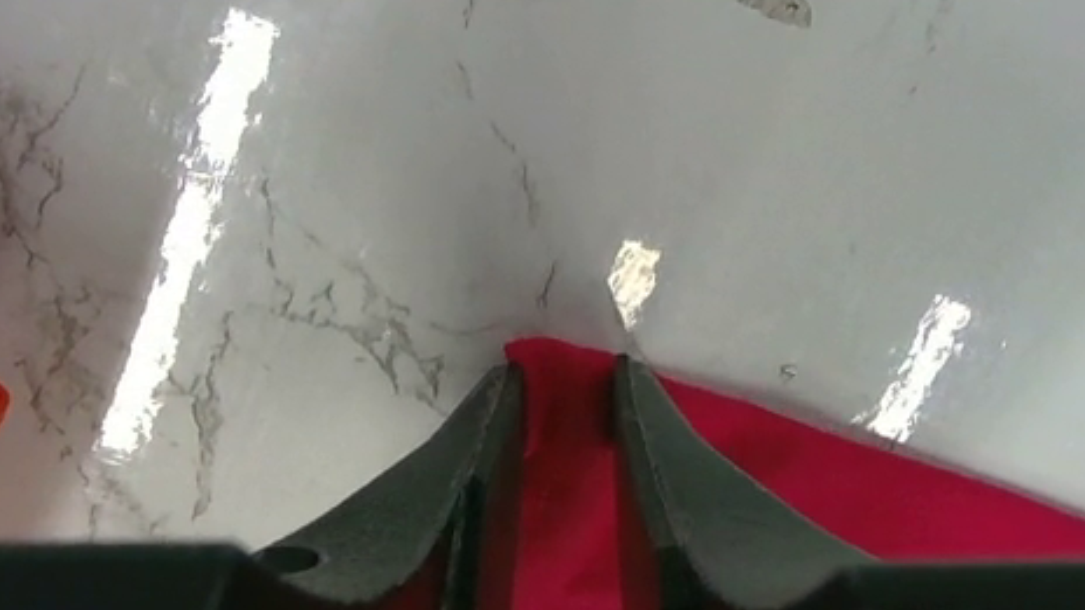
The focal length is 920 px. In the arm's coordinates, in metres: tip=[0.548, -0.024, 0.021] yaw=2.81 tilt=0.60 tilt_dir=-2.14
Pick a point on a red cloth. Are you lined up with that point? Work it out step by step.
Red cloth: pixel (901, 508)
Where the gripper would land if it went straight down: (561, 374)
Offset right in the picture ~ 0.064 m
Offset up in the picture ~ -0.033 m
Picture right, in the arm's axes = (cos(yaw), sin(yaw)) = (cos(2.81), sin(2.81)) = (-0.946, 0.326)
Picture up, in the arm's axes = (-sin(yaw), cos(yaw)) = (-0.326, -0.946)
Move = offset right * picture right + offset up * picture up = 0.064 * (-0.946, 0.326) + (-0.033) * (-0.326, -0.946) = (-0.050, 0.052) m
New position = tip + move = (0.548, -0.024) + (-0.050, 0.052) = (0.498, 0.028) m
Length of the move = sqrt((-0.050)**2 + 0.052**2) = 0.072 m
Lined up (within 0.02 m)? 0.072 >= 0.02, so no
